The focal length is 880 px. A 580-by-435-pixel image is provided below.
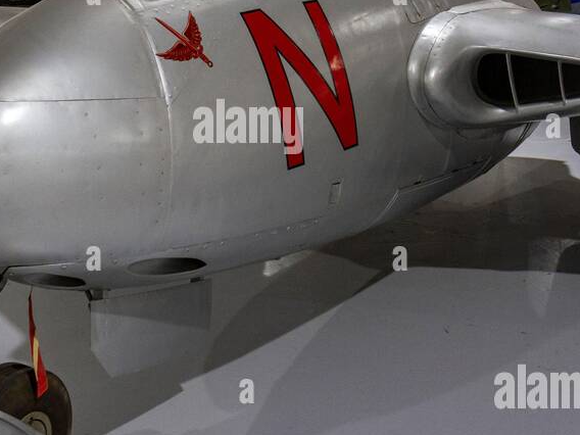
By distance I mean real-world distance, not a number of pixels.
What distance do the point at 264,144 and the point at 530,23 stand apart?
1.84m

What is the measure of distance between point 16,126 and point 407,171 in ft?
7.40

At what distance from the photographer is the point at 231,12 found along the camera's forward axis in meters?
3.76

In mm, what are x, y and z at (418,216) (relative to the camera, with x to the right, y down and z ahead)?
(1073, -10, 7475)

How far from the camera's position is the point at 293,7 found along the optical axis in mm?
4025

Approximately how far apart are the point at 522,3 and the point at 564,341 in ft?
7.43

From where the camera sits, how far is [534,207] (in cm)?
772

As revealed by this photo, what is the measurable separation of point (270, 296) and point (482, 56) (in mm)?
2055

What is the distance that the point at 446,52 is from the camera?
15.1 feet

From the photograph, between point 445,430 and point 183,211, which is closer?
point 183,211

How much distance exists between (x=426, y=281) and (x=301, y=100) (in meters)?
2.50

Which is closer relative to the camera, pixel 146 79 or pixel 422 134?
pixel 146 79

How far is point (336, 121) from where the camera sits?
4041 millimetres

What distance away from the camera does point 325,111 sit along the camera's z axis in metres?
3.98

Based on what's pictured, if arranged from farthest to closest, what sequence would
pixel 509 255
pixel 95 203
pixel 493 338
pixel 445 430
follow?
pixel 509 255, pixel 493 338, pixel 445 430, pixel 95 203

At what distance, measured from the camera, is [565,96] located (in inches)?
191

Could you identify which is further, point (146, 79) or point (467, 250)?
point (467, 250)

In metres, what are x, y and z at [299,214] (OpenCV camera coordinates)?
(0.04, -0.01, 3.97)

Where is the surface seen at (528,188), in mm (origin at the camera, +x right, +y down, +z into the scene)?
(2226, -280, 8355)

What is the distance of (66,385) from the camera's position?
4.51 meters

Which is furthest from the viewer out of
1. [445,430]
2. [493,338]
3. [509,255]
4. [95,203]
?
[509,255]

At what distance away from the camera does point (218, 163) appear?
3.51 metres

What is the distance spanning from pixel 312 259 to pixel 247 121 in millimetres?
2918
